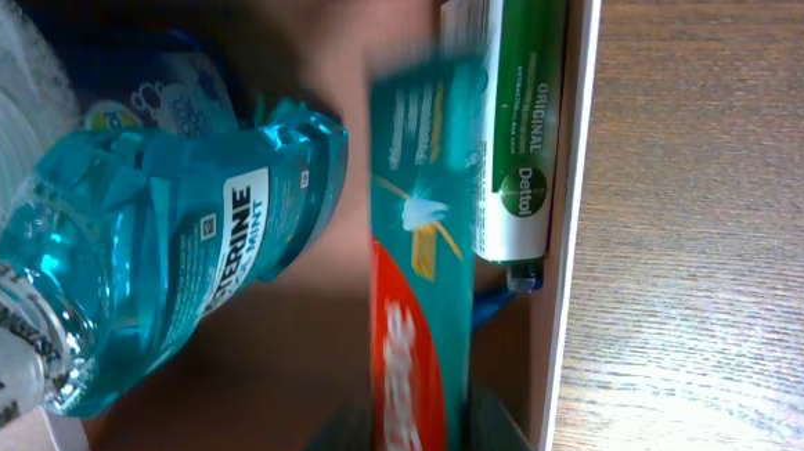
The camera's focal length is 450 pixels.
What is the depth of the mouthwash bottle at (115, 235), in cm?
10.9
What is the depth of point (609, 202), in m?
0.196
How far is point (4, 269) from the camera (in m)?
0.084
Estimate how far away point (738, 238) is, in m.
0.189
